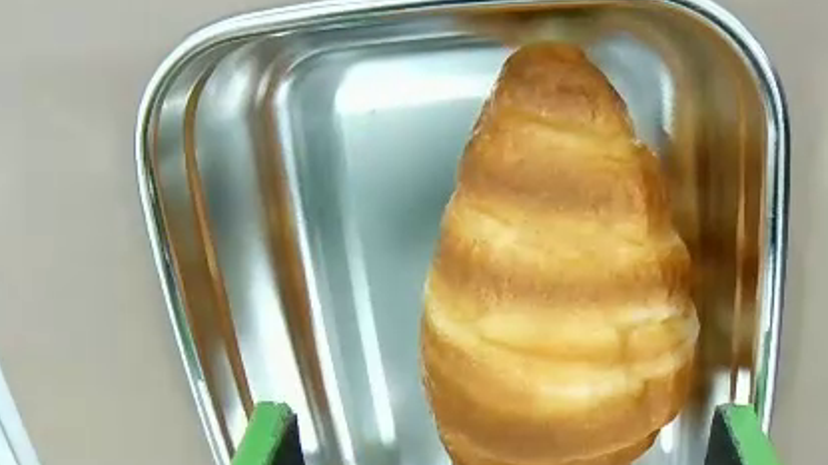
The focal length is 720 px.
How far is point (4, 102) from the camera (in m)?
0.195
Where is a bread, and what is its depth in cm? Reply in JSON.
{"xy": [559, 304], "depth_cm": 15.1}
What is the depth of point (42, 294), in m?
0.217
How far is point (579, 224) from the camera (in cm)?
15.2
